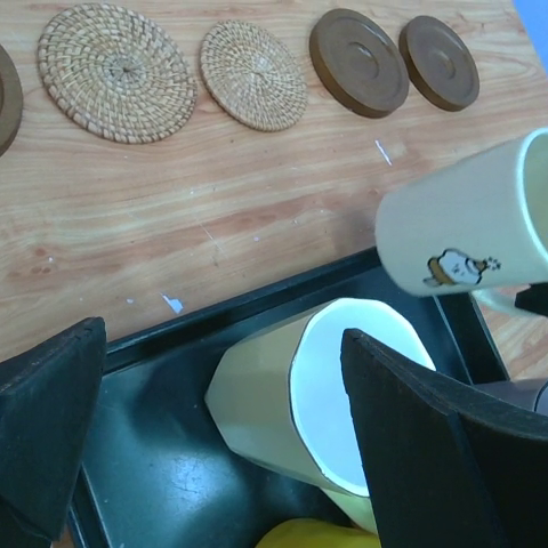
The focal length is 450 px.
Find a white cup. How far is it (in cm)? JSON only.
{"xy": [489, 222], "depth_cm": 22.7}
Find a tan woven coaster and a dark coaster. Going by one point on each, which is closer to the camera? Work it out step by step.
Tan woven coaster: at (114, 71), depth ~ 29.8 cm
Dark coaster: at (357, 59), depth ~ 41.0 cm
Compare the depths: 29.8 < 41.0
Closer to the camera: tan woven coaster
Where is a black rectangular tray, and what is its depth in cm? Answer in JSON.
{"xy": [162, 484], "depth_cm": 24.9}
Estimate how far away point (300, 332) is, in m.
0.183
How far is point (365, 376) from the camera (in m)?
0.122
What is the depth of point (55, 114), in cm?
27.8
